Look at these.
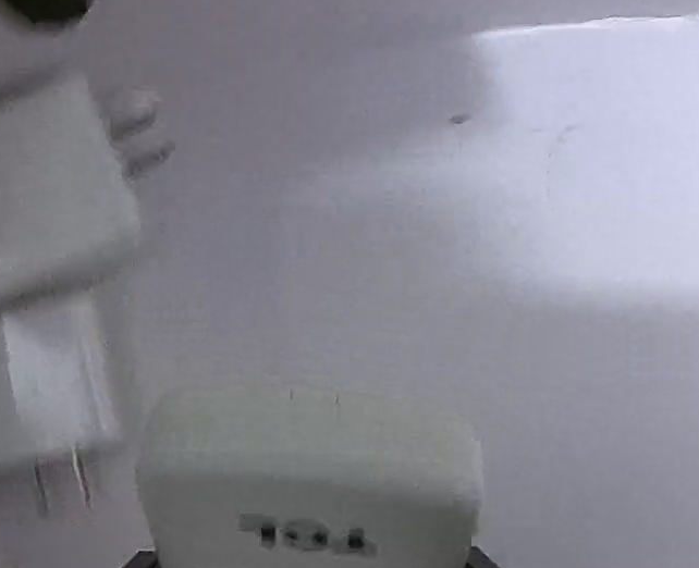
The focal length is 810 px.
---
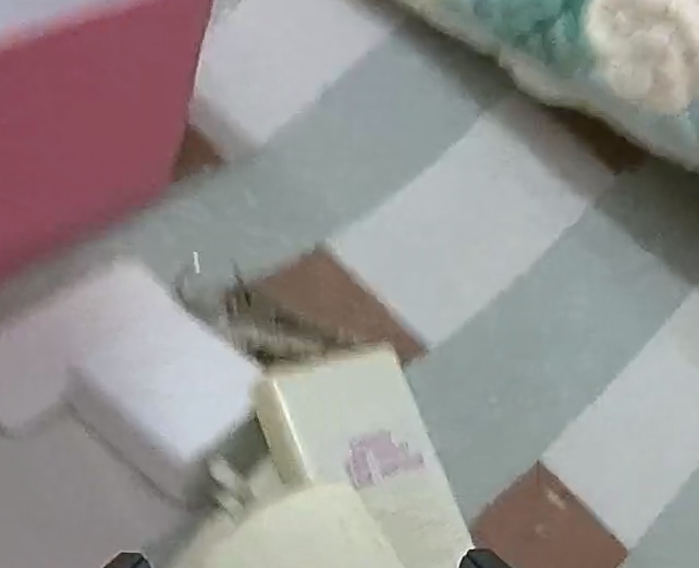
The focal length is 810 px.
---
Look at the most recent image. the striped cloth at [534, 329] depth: 14.1 inches
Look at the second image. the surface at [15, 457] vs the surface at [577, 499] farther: The surface at [577, 499]
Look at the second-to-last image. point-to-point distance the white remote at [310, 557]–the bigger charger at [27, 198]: 5.5 inches
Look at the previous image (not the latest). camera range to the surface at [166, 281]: 9.1 inches
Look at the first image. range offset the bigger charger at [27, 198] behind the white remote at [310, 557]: 3.7 inches
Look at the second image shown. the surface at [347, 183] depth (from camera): 15.2 inches
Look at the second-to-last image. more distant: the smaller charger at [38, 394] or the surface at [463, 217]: The surface at [463, 217]
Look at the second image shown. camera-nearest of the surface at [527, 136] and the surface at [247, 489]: The surface at [247, 489]
